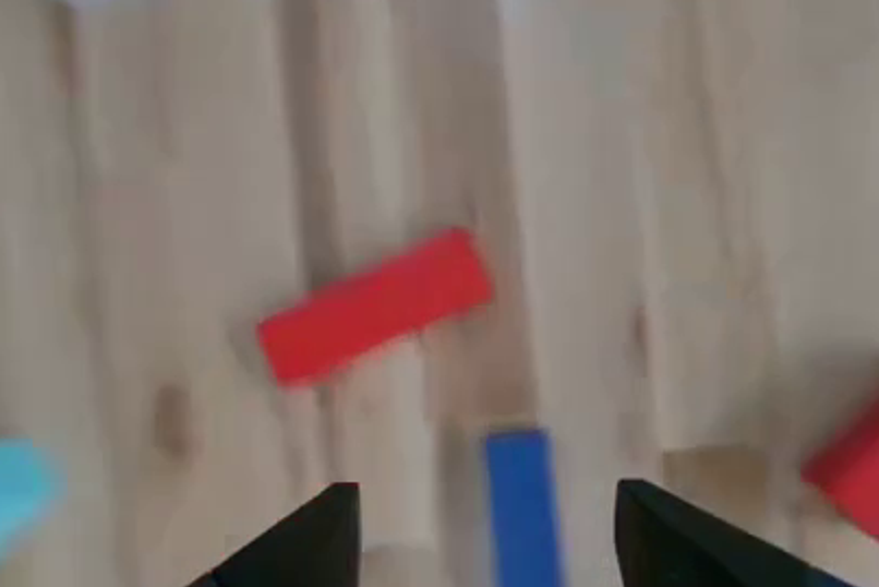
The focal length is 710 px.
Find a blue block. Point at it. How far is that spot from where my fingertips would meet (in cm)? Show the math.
Where the fingertips would meet: at (499, 509), depth: about 10.9 cm
Blue block: at (515, 450), depth: about 26.2 cm
Ahead = object depth - fingertip depth = 26.2 - 10.9 = 15.3 cm
Right of the fingertips: about 2.1 cm
Down from the fingertips: about 0.4 cm
Straight-line distance = sqrt(ahead^2 + right^2 + down^2) = sqrt(15.3^2 + 2.1^2 + 0.4^2) = 15.4 cm
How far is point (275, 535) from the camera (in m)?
0.09
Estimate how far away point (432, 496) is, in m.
0.28
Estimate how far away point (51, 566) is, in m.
0.31
